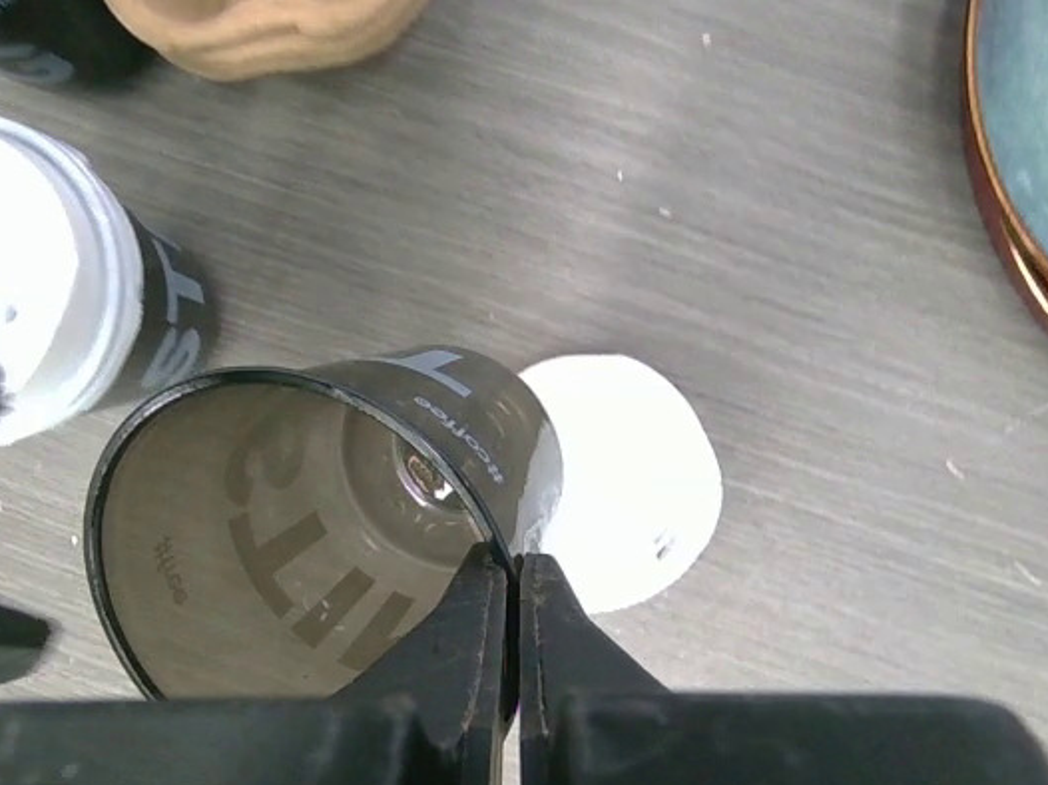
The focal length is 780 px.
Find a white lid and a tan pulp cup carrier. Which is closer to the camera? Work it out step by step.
White lid: at (640, 503), depth ≈ 29.4 cm
Tan pulp cup carrier: at (226, 40), depth ≈ 23.6 cm
Comparison: 23.6 < 29.4
Answer: tan pulp cup carrier
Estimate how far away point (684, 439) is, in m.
0.291
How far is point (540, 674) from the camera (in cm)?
8.6
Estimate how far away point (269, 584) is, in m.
0.182
